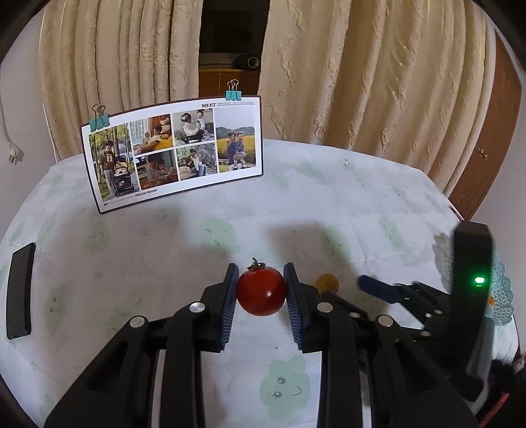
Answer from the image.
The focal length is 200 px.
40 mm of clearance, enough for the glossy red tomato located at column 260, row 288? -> yes
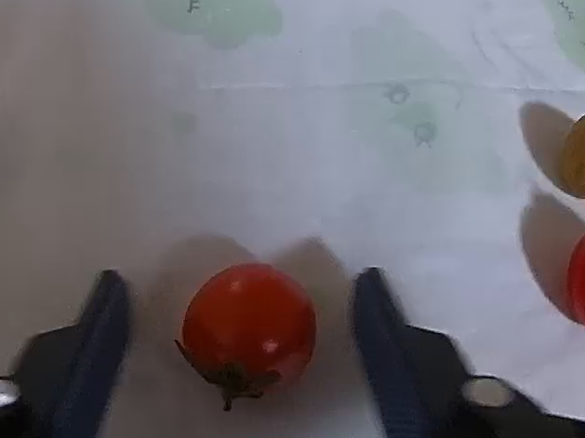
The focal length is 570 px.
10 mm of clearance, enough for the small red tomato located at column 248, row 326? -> no
